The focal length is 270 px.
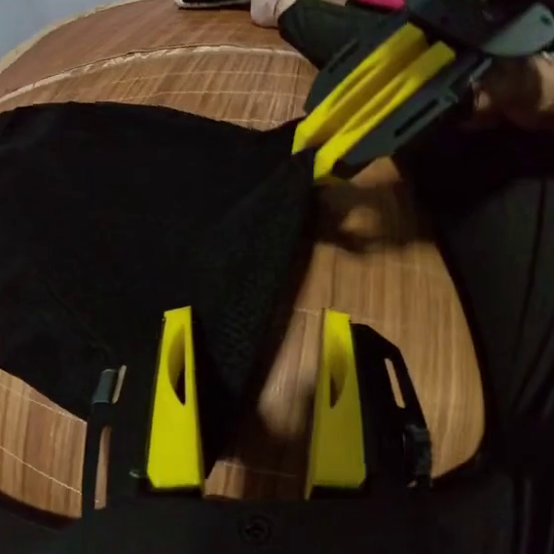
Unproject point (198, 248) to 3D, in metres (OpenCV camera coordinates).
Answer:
(-0.077, -0.029, 0.265)

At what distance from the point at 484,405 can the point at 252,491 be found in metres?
0.280

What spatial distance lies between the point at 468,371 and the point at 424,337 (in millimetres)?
74

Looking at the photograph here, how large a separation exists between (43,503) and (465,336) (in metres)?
0.531

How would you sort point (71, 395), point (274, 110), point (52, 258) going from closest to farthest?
point (71, 395)
point (52, 258)
point (274, 110)

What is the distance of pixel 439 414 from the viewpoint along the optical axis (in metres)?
0.242

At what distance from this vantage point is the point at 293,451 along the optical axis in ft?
0.710

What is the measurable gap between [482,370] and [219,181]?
0.377 m

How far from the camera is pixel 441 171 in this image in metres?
0.292

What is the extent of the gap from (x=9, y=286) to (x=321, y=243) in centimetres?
38.2

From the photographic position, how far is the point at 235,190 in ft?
0.960

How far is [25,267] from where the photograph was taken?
247 mm

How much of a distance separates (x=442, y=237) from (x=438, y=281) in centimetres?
6.0

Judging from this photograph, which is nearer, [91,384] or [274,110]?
[91,384]

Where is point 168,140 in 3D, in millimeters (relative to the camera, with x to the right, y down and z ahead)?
(-134, -179, 316)

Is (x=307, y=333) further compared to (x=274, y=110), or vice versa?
(x=274, y=110)

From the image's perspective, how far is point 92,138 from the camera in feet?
1.021

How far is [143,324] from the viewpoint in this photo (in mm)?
235

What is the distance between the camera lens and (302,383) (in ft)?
0.788

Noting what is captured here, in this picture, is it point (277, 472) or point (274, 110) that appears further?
point (274, 110)

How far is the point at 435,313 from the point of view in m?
0.283

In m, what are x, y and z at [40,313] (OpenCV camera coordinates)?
(-0.259, 0.032, 0.229)

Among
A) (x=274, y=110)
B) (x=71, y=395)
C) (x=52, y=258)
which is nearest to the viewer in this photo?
(x=71, y=395)
